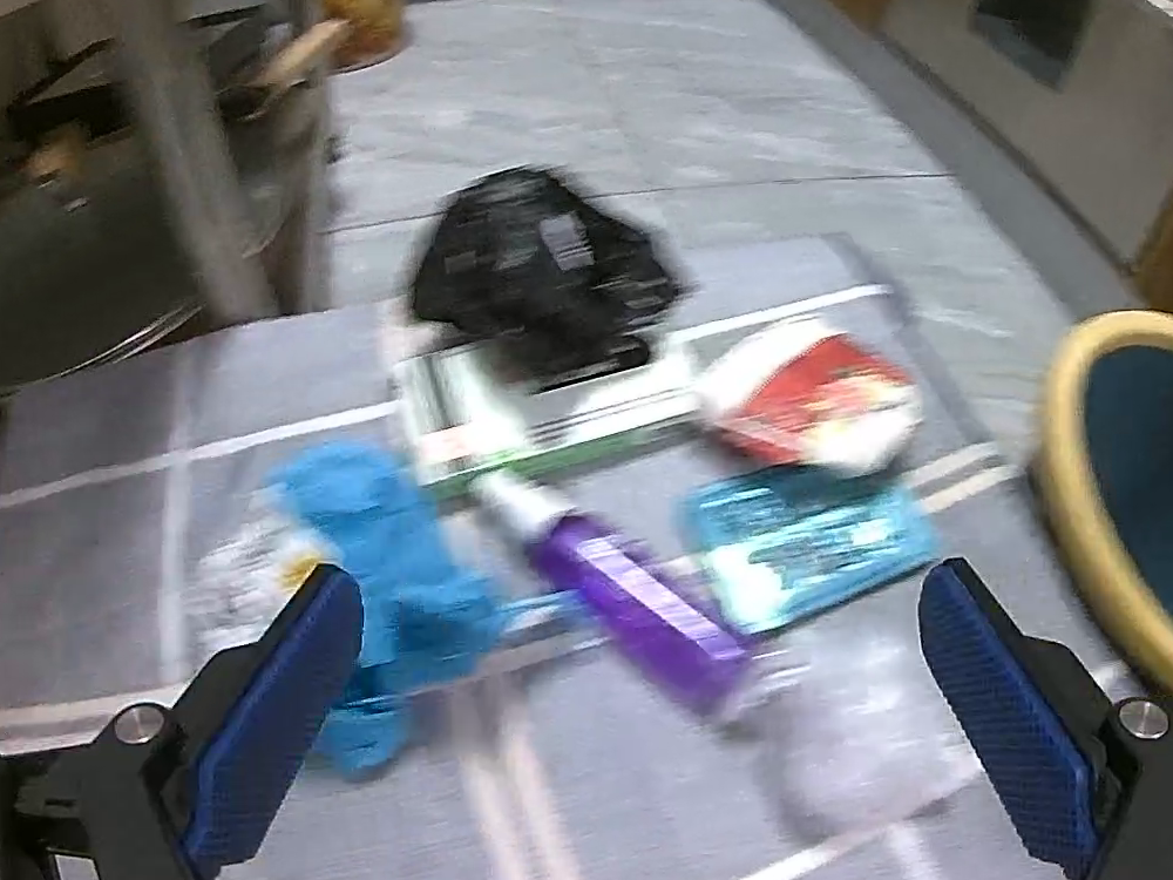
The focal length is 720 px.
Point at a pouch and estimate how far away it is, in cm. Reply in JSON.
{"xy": [806, 401], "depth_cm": 30.1}
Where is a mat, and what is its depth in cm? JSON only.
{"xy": [526, 878], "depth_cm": 19.8}
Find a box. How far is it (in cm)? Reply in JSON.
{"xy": [548, 418], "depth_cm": 30.6}
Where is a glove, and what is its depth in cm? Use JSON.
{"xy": [397, 581], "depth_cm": 19.3}
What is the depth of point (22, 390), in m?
0.304
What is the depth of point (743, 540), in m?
0.284
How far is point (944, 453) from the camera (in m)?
0.328
